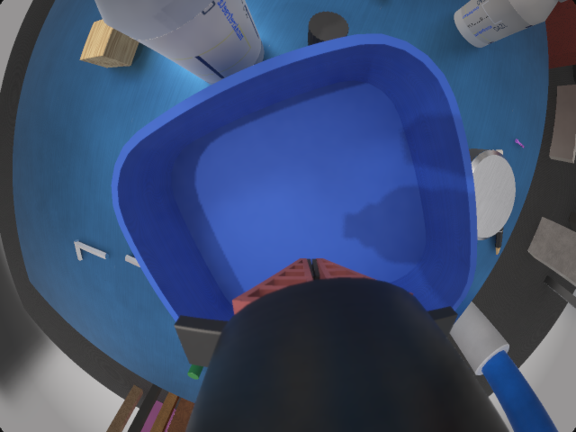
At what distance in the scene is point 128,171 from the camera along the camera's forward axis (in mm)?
120

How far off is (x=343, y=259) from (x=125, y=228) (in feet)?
0.592

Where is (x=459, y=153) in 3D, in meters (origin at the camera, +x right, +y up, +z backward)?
(0.100, 0.036, -0.099)

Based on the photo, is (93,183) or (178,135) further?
(93,183)

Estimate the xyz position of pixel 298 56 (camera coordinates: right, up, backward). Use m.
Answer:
(0.005, 0.079, -0.090)

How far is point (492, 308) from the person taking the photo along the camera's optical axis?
114.1 cm

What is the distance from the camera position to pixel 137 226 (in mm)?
133

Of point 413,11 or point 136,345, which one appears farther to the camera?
point 136,345

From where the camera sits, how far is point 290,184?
0.181m

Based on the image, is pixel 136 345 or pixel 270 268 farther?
pixel 136 345

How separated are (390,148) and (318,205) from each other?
79 mm

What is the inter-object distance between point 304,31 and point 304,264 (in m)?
0.185

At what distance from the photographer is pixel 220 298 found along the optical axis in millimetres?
208

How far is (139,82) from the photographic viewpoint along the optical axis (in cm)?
16.0

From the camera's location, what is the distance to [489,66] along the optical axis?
12.9cm

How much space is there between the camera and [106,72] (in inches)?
6.10

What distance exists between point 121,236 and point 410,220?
310 mm

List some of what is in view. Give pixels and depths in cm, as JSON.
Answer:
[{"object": "can", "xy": [491, 191], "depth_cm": 13.7}, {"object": "cap", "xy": [326, 27], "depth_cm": 11.8}, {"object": "cube", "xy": [111, 49], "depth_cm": 11.7}, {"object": "bin", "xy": [304, 178], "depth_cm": 17.8}, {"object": "hex key", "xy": [88, 248], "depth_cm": 21.4}, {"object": "cylinder", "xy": [194, 372], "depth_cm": 24.7}]
